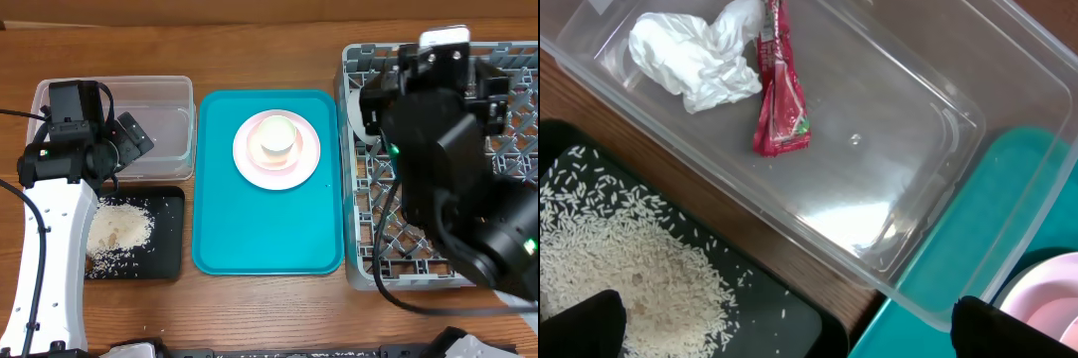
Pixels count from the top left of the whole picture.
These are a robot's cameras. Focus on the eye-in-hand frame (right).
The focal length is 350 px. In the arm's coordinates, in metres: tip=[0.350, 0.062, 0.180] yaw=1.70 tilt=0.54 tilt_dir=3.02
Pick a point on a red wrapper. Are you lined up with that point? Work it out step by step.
Red wrapper: pixel (780, 97)
Going straight down, the gripper lands at: (753, 246)
Offset right in the picture ≈ 0.015 m
Offset up in the picture ≈ 0.110 m
Picture right, in the arm's axes = (cos(yaw), sin(yaw)) = (cos(1.70), sin(1.70)) = (-0.129, 0.992)
Picture up, in the arm's axes = (-sin(yaw), cos(yaw)) = (-0.992, -0.129)
Move = offset right × picture right + offset up × picture up = 0.015 × (-0.129, 0.992) + 0.110 × (-0.992, -0.129) = (-0.111, 0.001) m
Target = tip + move = (0.350, 0.062) + (-0.111, 0.001) = (0.239, 0.063) m
Distance to move = √((-0.111)² + 0.001²) = 0.111 m
Lined up (within 0.02 m)? 0.111 ≥ 0.02, so no
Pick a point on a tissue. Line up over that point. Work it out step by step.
Tissue: pixel (688, 55)
Going straight down, the gripper lands at: (753, 246)
Offset right in the picture ≈ -0.047 m
Offset up in the picture ≈ 0.127 m
Picture right, in the arm's axes = (cos(yaw), sin(yaw)) = (cos(1.70), sin(1.70)) = (-0.129, 0.992)
Picture up, in the arm's axes = (-sin(yaw), cos(yaw)) = (-0.992, -0.129)
Move = offset right × picture right + offset up × picture up = -0.047 × (-0.129, 0.992) + 0.127 × (-0.992, -0.129) = (-0.120, -0.063) m
Target = tip + move = (0.350, 0.062) + (-0.120, -0.063) = (0.230, -0.001) m
Distance to move = √((-0.120)² + (-0.063)²) = 0.136 m
Lined up already (within 0.02 m)? 0.136 ≥ 0.02, so no
